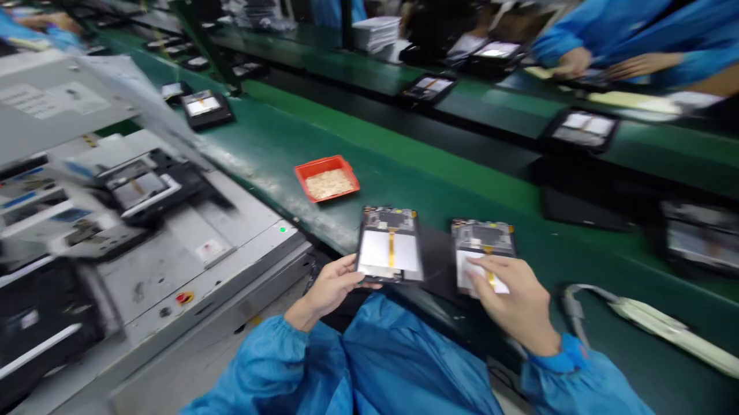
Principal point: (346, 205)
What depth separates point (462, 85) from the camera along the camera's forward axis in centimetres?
76.0

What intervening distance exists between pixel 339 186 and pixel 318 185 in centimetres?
5.5

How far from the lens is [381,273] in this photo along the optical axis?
312 mm

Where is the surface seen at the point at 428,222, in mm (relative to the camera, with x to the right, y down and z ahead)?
(184, 50, 411)

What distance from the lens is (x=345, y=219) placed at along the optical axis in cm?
45.5

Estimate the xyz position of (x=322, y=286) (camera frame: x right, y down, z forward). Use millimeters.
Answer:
(-37, 165, 285)

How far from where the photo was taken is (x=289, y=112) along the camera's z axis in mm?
696

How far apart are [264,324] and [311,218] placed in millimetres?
275

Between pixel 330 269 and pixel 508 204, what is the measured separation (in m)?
0.436

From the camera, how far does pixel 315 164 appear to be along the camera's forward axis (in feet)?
1.537

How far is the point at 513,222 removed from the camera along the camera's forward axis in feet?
1.303

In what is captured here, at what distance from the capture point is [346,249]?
0.396 meters

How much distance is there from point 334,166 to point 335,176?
37 millimetres

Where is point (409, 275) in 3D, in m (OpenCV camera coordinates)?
(0.108, 0.157, 0.312)

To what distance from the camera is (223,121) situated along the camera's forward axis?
66.6 centimetres

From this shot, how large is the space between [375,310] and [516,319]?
330 mm

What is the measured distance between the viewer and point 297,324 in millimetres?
271
